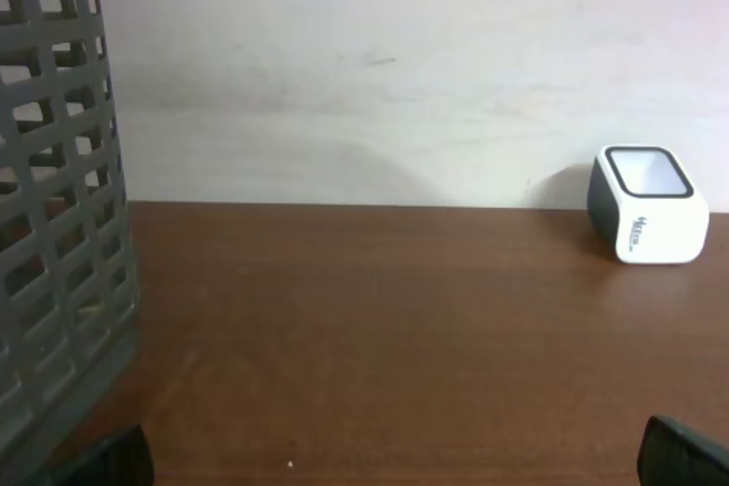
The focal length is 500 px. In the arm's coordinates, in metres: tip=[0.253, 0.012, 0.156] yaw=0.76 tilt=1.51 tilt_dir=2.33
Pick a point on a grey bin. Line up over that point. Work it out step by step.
Grey bin: at (22, 257)
Going straight down, the gripper lands: below the picture
Gap right in the picture ≈ -0.177 m
Gap up in the picture ≈ 0.137 m
Picture right, in the arm's axes = (cos(yaw), sin(yaw)) = (cos(0.76), sin(0.76)) = (0.725, 0.689)
Picture up, in the arm's axes = (-sin(yaw), cos(yaw)) = (-0.689, 0.725)
Move = gap right × picture right + gap up × picture up = -0.177 × (0.725, 0.689) + 0.137 × (-0.689, 0.725) = (-0.223, -0.023) m
Target = tip + move = (0.253, 0.012) + (-0.223, -0.023) = (0.030, -0.011) m
Distance to move = √((-0.223)² + (-0.023)²) = 0.224 m
Lined up to begin with (within 0.02 m)? 0.224 ≥ 0.02, so no
